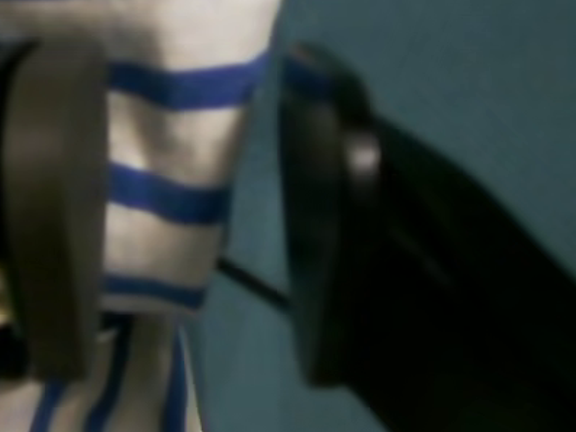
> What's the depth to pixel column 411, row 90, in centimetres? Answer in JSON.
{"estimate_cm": 16.4}
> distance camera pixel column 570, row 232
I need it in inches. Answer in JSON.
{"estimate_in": 6.7}
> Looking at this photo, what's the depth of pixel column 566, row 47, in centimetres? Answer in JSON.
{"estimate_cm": 16.2}
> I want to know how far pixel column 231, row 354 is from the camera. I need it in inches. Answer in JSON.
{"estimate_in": 6.9}
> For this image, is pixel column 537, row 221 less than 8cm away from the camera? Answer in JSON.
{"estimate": false}
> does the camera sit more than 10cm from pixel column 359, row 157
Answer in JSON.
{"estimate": false}
